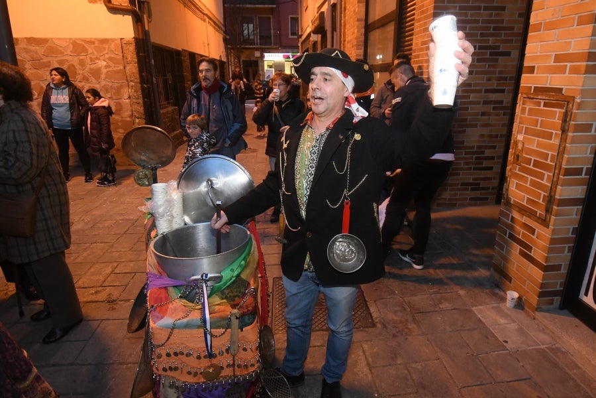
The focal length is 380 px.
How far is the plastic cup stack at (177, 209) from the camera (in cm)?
245.7
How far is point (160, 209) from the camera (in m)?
2.400
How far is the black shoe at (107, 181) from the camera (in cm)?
731.2
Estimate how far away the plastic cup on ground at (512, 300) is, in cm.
329.3
